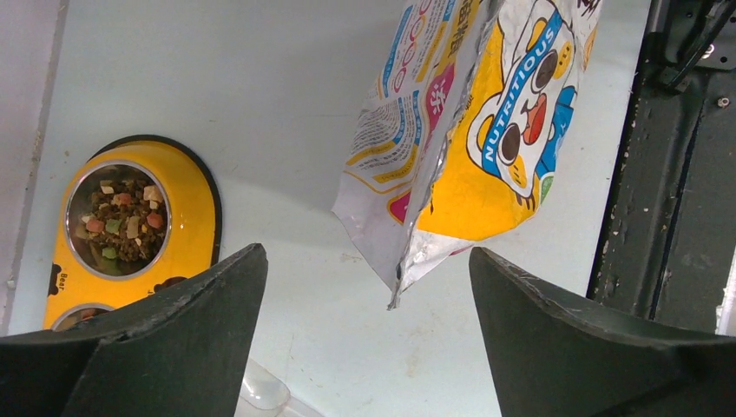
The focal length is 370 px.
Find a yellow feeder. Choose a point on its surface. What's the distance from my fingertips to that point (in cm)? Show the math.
Where the fingertips would meet: pixel (364, 253), depth ≈ 14.9 cm
Yellow feeder: pixel (187, 204), depth ≈ 43.0 cm
Forward = object depth - fingertip depth = 43.0 - 14.9 = 28.1 cm
Right of the fingertips ≈ -21.0 cm
Down from the fingertips ≈ -2.3 cm
Distance = √(forward² + right² + down²) = √(28.1² + (-21.0)² + (-2.3)²) = 35.2 cm
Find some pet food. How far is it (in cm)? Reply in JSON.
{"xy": [118, 222], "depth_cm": 44.0}
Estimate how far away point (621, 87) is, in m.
0.397
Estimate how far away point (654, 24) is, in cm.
39.1
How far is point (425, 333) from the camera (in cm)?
42.6
